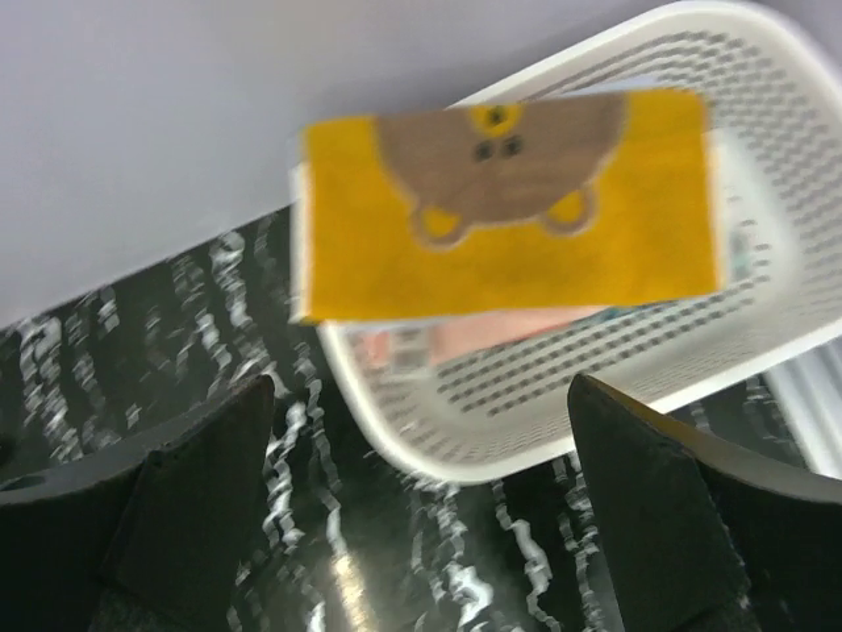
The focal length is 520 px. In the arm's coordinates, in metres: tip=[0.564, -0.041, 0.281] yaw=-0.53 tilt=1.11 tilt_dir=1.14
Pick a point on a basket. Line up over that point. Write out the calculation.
Basket: pixel (483, 420)
Spot straight below the gripper: (492, 422)
Error right in the picture ~ -0.007 m
Error up in the picture ~ 0.002 m
Picture right, in the arm's axes = (cos(yaw), sin(yaw)) = (cos(-0.53), sin(-0.53)) = (0.863, -0.506)
Picture up, in the arm's axes = (-sin(yaw), cos(yaw)) = (0.506, 0.863)
Move = error right * picture right + error up * picture up = -0.007 * (0.863, -0.506) + 0.002 * (0.506, 0.863) = (-0.005, 0.005) m
Target = tip + move = (0.564, -0.041) + (-0.005, 0.005) = (0.559, -0.036) m
Distance to move = sqrt((-0.005)**2 + 0.005**2) = 0.007 m
Lined up to begin with (within 0.02 m)? 0.007 < 0.02, so yes
